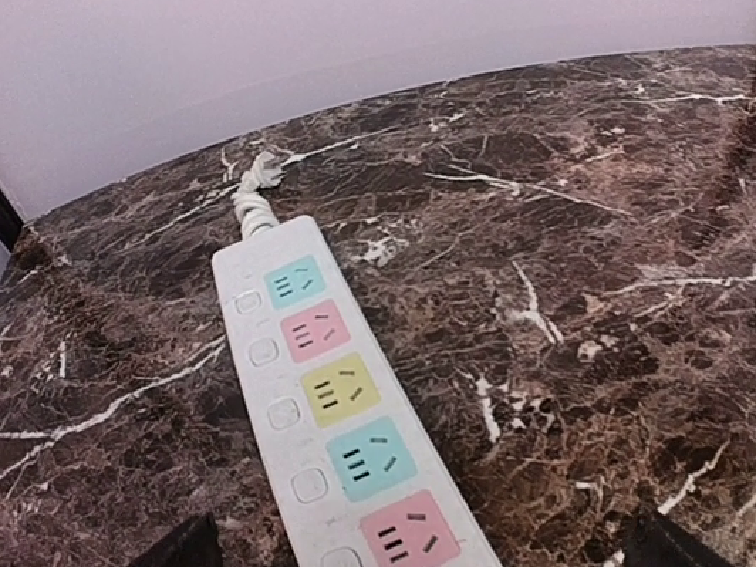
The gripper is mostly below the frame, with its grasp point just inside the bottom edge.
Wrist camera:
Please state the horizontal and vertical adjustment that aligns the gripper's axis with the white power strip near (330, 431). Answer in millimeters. 45 millimeters left; 66 millimeters down.
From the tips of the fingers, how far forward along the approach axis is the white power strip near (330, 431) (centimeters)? About 11.6 centimeters.
